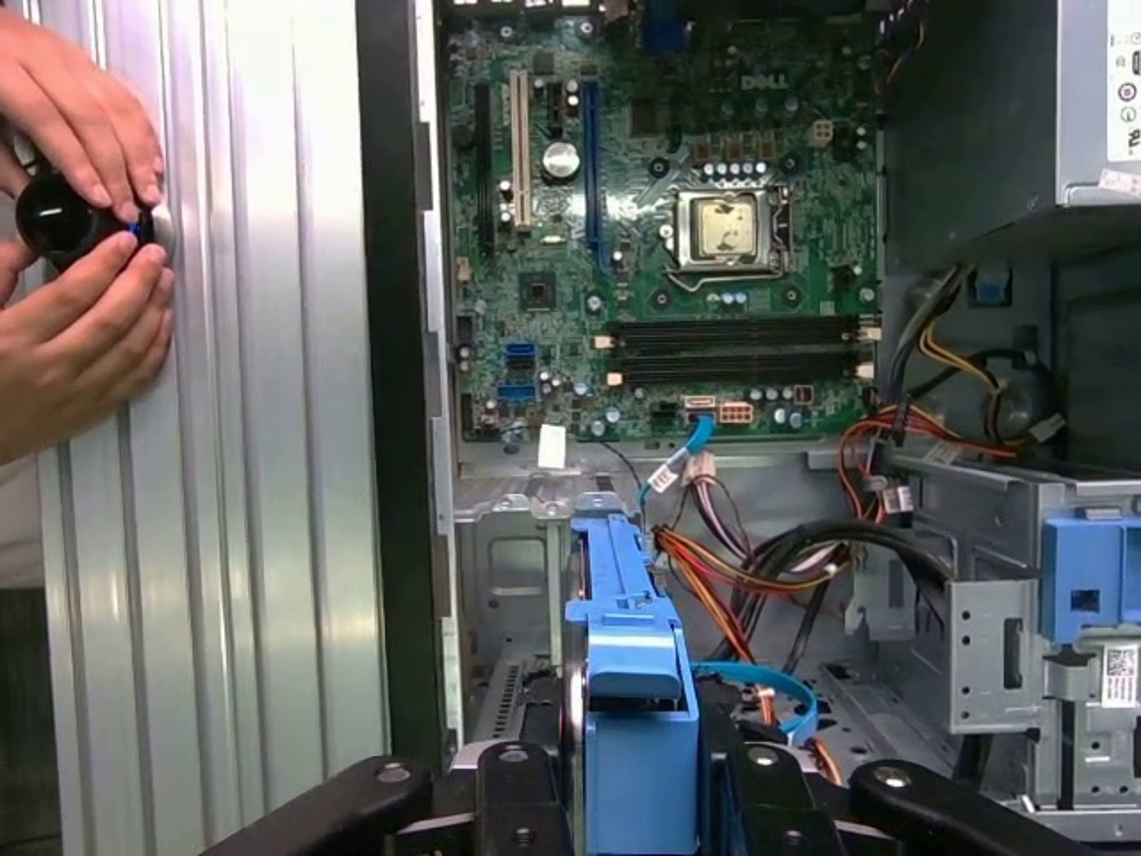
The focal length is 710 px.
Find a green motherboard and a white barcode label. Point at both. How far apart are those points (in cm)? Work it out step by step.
Green motherboard: pixel (664, 205), depth ~ 40.7 cm
White barcode label: pixel (1118, 660), depth ~ 27.2 cm
Gap across the image ~ 27.2 cm
Depth gap = 40.7 - 27.2 = 13.5 cm
Straight-line distance = sqrt(gap across the image**2 + depth gap**2) = sqrt(27.2**2 + 13.5**2) = 30.4 cm
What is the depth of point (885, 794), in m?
0.101
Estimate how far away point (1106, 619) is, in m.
0.263
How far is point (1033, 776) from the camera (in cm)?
28.0
